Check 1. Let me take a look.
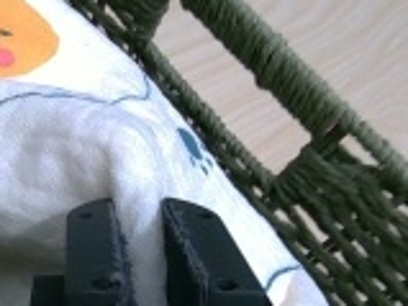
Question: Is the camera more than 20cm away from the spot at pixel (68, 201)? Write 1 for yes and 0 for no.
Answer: 0

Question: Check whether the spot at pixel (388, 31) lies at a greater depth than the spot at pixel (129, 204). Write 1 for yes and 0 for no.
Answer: 1

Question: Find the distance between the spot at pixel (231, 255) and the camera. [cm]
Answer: about 8.8cm

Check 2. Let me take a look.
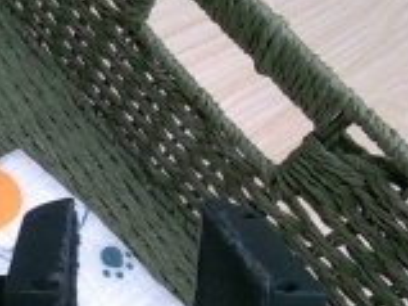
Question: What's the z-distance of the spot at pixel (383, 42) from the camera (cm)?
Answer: about 44.3cm

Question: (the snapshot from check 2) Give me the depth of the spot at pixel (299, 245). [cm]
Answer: about 22.7cm

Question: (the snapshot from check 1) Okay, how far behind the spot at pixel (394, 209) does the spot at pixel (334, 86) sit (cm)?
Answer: about 22.1cm

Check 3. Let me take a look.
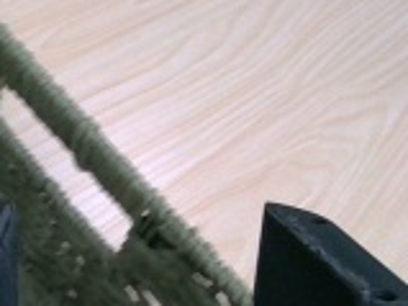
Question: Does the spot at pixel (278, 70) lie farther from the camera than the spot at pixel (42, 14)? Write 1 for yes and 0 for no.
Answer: 1

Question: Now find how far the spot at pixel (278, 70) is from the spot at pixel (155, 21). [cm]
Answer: about 10.1cm

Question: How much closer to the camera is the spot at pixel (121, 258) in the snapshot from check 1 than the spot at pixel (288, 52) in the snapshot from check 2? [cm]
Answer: 10.6cm

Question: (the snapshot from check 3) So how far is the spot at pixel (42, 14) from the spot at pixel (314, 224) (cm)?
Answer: about 34.6cm

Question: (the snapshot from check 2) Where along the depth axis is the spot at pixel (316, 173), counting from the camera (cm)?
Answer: about 20.7cm

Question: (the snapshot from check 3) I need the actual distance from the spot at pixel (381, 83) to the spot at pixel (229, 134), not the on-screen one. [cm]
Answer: about 16.7cm

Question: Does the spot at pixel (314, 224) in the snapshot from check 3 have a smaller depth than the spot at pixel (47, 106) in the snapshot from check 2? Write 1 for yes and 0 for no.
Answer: 1

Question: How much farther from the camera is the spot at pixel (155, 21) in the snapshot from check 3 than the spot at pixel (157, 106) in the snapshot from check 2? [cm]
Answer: 18.4cm

